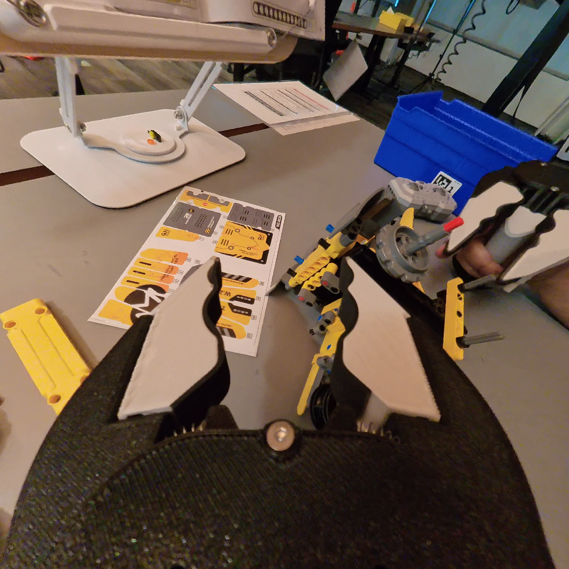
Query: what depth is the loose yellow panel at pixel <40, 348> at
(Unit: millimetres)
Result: 156 mm
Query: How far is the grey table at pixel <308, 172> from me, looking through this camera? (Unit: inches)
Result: 15.2 in
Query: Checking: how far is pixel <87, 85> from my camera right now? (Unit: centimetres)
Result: 178.6 cm
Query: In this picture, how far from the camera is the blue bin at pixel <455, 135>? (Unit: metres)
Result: 0.350 m
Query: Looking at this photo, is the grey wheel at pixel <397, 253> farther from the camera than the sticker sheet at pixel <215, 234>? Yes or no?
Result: no
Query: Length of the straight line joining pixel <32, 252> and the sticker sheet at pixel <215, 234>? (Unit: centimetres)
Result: 15.2 cm
